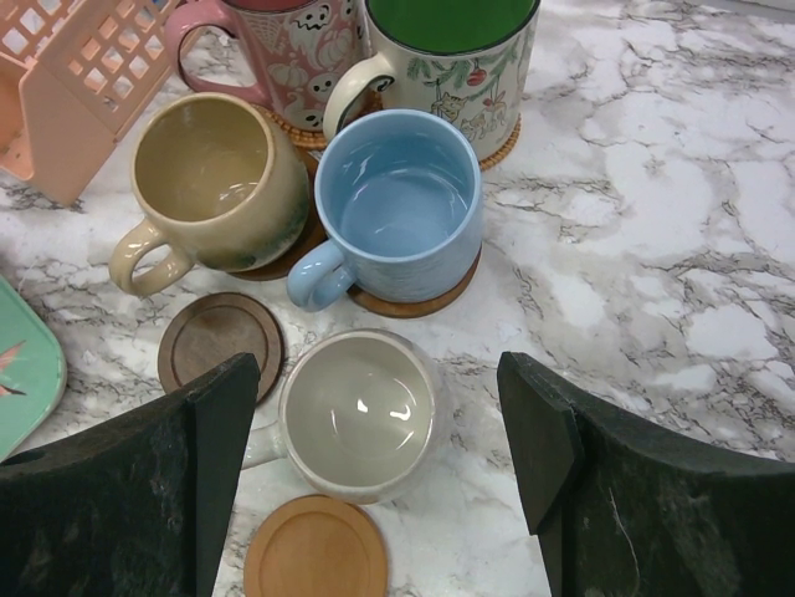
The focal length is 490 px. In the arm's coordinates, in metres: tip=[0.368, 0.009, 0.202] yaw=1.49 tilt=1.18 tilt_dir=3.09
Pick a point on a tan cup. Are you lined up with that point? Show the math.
Tan cup: pixel (219, 174)
Where the gripper would land if lowered straight down: (402, 409)
Error right in the image: about -0.125 m
Error up in the image: about 0.158 m
Image right, in the arm's axes = (cos(yaw), sin(yaw)) = (cos(1.49), sin(1.49)) = (0.081, 0.997)
Image up, in the arm's axes = (-sin(yaw), cos(yaw)) = (-0.997, 0.081)
Move = error right * image right + error up * image up = -0.125 * (0.081, 0.997) + 0.158 * (-0.997, 0.081) = (-0.168, -0.112) m
Goal = tip + move = (0.368, 0.009) + (-0.168, -0.112) = (0.200, -0.103) m
Length of the move = sqrt((-0.168)^2 + (-0.112)^2) = 0.202 m
Lined up (within 0.02 m)? 0.202 >= 0.02, so no
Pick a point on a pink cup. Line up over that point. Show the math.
Pink cup: pixel (299, 44)
Where the gripper would land if lowered straight down: (402, 409)
Error right in the image: about -0.055 m
Error up in the image: about 0.203 m
Image right, in the arm's axes = (cos(yaw), sin(yaw)) = (cos(1.49), sin(1.49)) = (0.081, 0.997)
Image up, in the arm's axes = (-sin(yaw), cos(yaw)) = (-0.997, 0.081)
Move = error right * image right + error up * image up = -0.055 * (0.081, 0.997) + 0.203 * (-0.997, 0.081) = (-0.207, -0.038) m
Goal = tip + move = (0.368, 0.009) + (-0.207, -0.038) = (0.161, -0.029) m
Length of the move = sqrt((-0.207)^2 + (-0.038)^2) = 0.210 m
Lined up to begin with (within 0.02 m)? 0.210 >= 0.02, so no
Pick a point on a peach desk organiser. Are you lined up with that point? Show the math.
Peach desk organiser: pixel (83, 62)
Where the gripper would land if lowered straight down: (402, 409)
Error right in the image: about -0.219 m
Error up in the image: about 0.235 m
Image right, in the arm's axes = (cos(yaw), sin(yaw)) = (cos(1.49), sin(1.49)) = (0.081, 0.997)
Image up, in the arm's axes = (-sin(yaw), cos(yaw)) = (-0.997, 0.081)
Move = error right * image right + error up * image up = -0.219 * (0.081, 0.997) + 0.235 * (-0.997, 0.081) = (-0.252, -0.199) m
Goal = tip + move = (0.368, 0.009) + (-0.252, -0.199) = (0.116, -0.190) m
Length of the move = sqrt((-0.252)^2 + (-0.199)^2) = 0.321 m
Lined up (within 0.02 m)? 0.321 >= 0.02, so no
